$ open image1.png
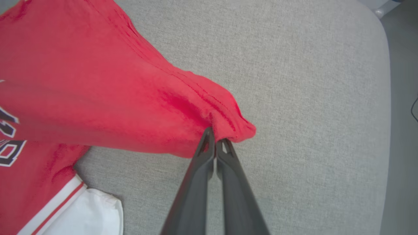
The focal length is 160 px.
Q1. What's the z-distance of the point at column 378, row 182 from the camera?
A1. about 20.1cm

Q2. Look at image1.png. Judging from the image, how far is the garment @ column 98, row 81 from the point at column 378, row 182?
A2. about 37.1cm

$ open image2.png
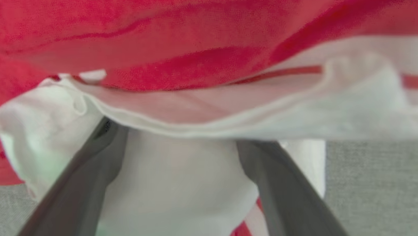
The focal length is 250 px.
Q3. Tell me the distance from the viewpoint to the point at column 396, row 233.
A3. about 12.3cm

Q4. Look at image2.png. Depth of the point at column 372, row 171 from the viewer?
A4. about 11.0cm

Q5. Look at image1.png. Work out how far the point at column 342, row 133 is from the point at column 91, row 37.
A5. about 33.7cm

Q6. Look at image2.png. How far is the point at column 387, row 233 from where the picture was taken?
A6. about 12.3cm

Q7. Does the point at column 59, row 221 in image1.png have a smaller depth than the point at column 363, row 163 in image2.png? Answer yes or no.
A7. no

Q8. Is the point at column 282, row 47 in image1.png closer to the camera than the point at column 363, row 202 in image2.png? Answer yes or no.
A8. no

